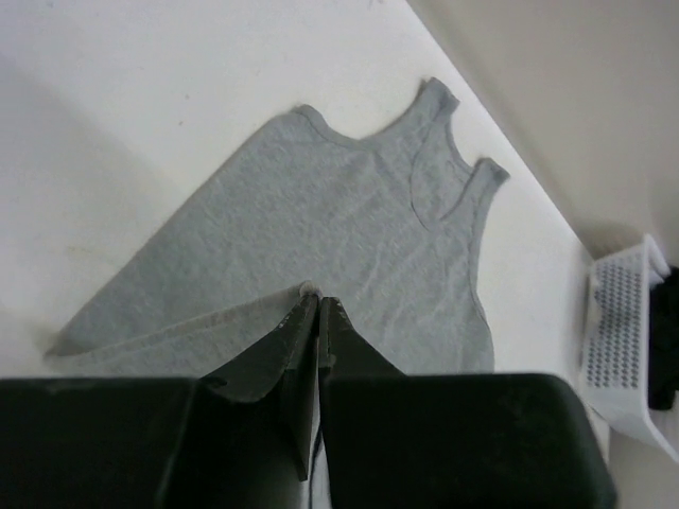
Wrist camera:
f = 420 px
point [448, 120] range from camera:
55 centimeters
extra depth of point [630, 172] over point [331, 258]:
26 centimeters
measured depth of point [420, 319]:
46 centimeters
real distance point [447, 135] to point [331, 258]:
27 centimeters
